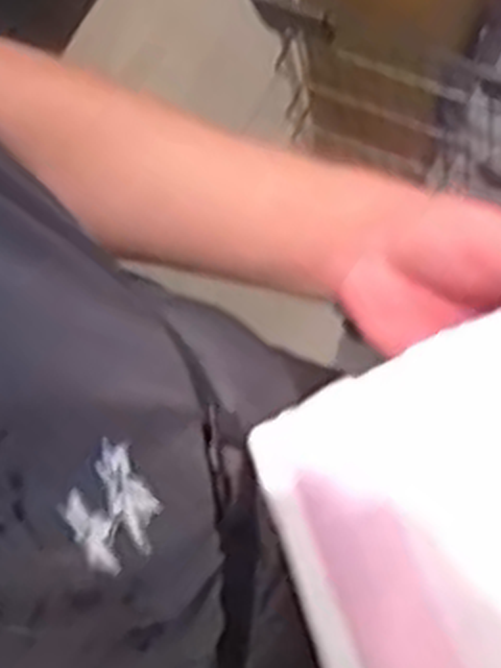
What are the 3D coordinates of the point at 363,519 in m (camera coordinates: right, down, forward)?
(0.043, 0.070, 0.412)

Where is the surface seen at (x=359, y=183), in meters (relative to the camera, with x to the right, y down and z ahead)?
(0.049, -0.067, 0.488)

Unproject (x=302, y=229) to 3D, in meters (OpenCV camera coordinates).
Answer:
(0.024, -0.047, 0.499)

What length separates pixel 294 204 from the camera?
0.498 metres

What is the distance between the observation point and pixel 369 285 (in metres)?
0.494

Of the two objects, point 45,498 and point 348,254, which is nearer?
point 45,498

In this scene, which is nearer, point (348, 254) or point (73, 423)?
point (73, 423)

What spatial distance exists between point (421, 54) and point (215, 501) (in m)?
0.615

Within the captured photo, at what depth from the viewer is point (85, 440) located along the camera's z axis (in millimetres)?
361

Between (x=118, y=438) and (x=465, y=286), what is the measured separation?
166mm

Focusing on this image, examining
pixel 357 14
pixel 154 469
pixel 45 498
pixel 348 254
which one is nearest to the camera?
pixel 45 498

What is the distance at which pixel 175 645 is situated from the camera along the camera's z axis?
365 mm

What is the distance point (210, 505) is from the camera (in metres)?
0.415

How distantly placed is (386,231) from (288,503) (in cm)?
13.1

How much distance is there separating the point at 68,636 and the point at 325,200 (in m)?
0.243

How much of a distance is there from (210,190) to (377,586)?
0.658ft

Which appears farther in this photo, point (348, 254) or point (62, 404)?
point (348, 254)

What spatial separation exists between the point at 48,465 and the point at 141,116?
8.46 inches

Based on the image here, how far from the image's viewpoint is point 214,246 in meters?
0.512

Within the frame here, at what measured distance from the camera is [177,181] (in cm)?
50.7

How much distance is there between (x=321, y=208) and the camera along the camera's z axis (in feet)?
1.623

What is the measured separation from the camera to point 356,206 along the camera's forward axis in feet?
1.603

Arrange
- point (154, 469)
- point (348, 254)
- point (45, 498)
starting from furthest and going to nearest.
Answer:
point (348, 254), point (154, 469), point (45, 498)
